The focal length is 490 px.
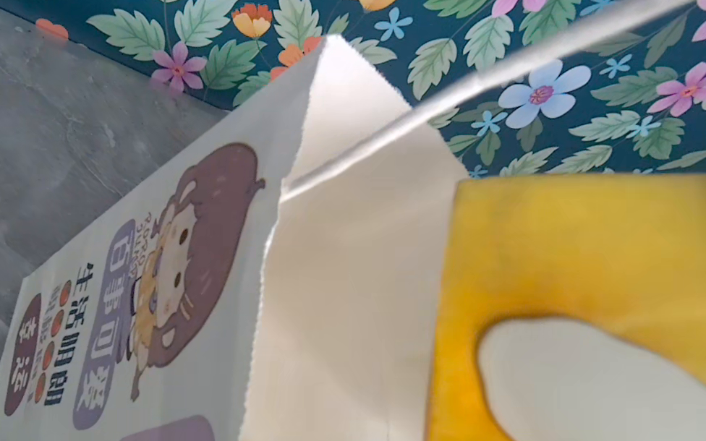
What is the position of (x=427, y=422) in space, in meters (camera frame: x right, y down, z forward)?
(0.016, 0.044, 0.115)

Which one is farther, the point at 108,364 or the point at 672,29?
the point at 672,29

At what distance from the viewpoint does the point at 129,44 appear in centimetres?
49.3

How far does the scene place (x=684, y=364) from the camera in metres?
0.11

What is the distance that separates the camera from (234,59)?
0.53 metres

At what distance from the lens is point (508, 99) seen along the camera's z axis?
25.15 inches

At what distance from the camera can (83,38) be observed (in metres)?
0.48

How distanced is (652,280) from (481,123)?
0.56m

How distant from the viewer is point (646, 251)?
0.12m

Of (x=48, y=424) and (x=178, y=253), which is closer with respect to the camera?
(x=178, y=253)

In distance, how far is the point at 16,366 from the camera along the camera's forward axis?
0.736 feet

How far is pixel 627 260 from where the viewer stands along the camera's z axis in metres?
0.12

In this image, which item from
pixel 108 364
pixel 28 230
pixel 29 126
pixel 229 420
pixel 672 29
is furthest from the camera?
pixel 672 29

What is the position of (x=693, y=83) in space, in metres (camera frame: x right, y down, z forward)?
(0.351, -0.129, 0.661)

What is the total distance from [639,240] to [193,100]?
1.625 ft

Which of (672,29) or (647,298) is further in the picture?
(672,29)

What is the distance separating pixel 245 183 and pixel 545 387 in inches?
3.24

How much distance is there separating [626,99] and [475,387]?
63.1 cm

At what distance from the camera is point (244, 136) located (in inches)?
5.63

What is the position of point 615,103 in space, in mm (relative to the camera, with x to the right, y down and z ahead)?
(284, -116, 669)

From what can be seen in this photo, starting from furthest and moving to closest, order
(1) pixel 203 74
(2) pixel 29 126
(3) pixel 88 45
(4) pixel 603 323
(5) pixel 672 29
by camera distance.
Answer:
(5) pixel 672 29
(1) pixel 203 74
(3) pixel 88 45
(2) pixel 29 126
(4) pixel 603 323

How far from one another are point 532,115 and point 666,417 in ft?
1.95

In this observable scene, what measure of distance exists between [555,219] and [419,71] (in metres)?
0.49
